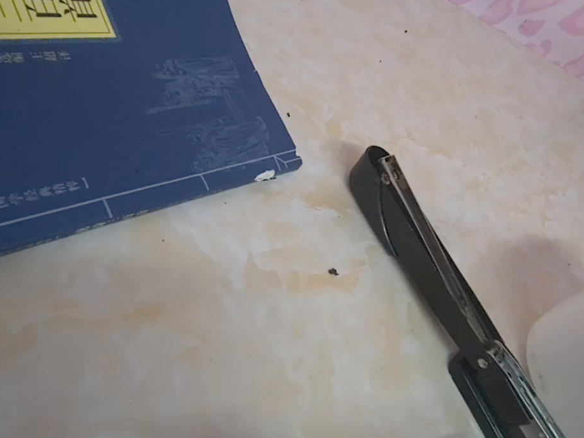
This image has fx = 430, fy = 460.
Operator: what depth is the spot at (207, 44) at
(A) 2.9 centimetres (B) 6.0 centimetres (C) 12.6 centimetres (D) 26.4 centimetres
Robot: D
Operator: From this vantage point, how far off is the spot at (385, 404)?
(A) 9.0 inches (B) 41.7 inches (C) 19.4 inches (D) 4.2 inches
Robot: A
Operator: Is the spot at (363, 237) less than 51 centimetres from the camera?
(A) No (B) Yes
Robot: B
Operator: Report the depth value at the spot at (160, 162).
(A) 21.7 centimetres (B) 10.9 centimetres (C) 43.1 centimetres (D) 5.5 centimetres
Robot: A
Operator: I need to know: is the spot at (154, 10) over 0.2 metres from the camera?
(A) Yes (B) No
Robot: A
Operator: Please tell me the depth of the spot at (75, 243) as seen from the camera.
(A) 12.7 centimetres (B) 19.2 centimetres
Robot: B
